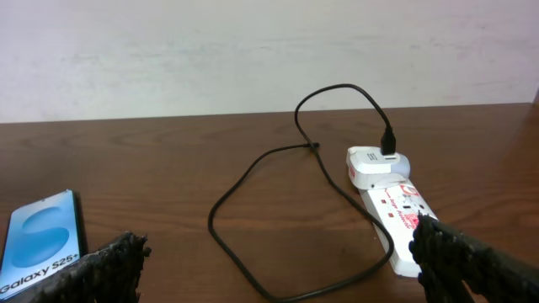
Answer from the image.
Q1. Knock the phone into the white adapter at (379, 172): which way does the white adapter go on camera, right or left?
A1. right

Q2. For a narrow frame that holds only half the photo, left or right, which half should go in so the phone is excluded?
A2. right

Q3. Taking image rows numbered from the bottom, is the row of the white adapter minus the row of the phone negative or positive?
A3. positive

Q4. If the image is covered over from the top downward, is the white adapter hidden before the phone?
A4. yes

